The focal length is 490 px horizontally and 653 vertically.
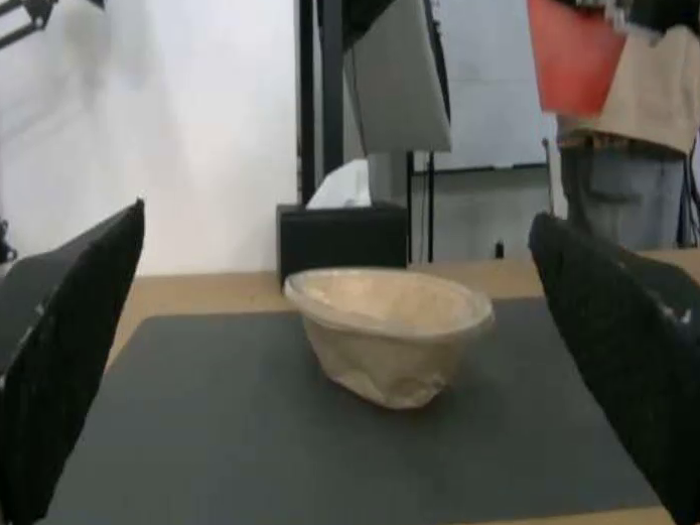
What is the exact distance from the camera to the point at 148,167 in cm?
83.5

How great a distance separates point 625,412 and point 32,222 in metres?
0.944

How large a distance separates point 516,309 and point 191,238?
1.783 feet

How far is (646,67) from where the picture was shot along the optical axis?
1261mm

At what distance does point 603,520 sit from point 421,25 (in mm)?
1584

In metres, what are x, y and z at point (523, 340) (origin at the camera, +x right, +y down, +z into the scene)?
(0.196, 0.066, 0.583)

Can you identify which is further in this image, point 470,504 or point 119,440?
point 119,440

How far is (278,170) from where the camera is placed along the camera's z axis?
875mm

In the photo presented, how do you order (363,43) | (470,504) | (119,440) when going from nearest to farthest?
(470,504), (119,440), (363,43)

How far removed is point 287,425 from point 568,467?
21.3 cm

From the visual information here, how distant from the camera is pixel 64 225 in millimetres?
823

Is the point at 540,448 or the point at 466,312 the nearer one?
the point at 540,448

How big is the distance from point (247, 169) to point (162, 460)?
559 millimetres

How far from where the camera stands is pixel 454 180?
3039 mm

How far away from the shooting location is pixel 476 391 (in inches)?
18.63

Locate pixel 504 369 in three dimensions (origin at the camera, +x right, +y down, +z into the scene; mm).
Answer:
(154, 80, 513)

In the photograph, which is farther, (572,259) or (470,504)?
(470,504)

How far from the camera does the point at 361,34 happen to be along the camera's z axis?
3.755 ft

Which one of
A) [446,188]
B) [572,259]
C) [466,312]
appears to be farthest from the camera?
[446,188]

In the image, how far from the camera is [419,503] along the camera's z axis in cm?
33.5

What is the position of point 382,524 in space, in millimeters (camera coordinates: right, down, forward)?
(20, 124, 318)

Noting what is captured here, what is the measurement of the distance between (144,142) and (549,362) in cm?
68.6

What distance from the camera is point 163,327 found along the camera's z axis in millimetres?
602
